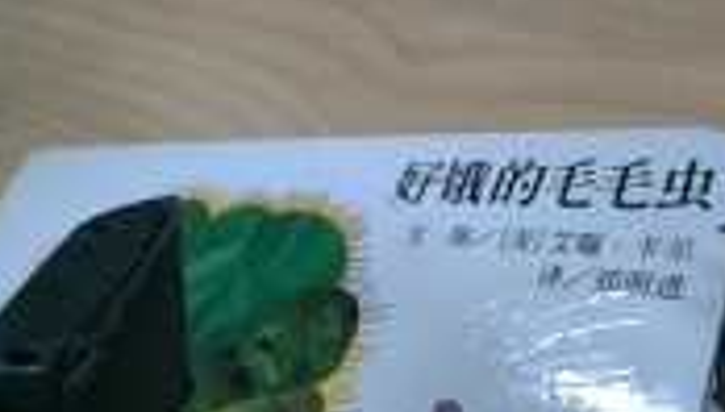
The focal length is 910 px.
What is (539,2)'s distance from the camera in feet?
0.697

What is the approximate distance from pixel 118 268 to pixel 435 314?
69 mm

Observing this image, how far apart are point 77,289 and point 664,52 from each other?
0.149m

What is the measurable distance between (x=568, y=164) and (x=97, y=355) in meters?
0.096

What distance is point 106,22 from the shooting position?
280mm

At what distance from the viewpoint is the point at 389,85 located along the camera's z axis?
0.217 meters

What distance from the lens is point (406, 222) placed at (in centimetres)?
16.1

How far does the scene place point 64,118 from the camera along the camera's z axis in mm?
262

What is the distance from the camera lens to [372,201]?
0.168 meters

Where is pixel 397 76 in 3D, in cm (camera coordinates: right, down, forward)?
(0.9, -3.1, 21.7)

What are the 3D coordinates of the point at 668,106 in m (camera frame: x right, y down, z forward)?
(0.062, -0.020, 0.183)

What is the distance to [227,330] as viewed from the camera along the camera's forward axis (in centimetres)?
16.5

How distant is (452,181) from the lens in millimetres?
162

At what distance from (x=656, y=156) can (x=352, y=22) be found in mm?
115

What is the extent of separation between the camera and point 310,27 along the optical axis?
0.241 metres

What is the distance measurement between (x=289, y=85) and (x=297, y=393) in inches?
4.17

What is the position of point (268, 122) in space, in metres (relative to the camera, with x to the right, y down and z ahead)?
(-0.023, -0.021, 0.226)
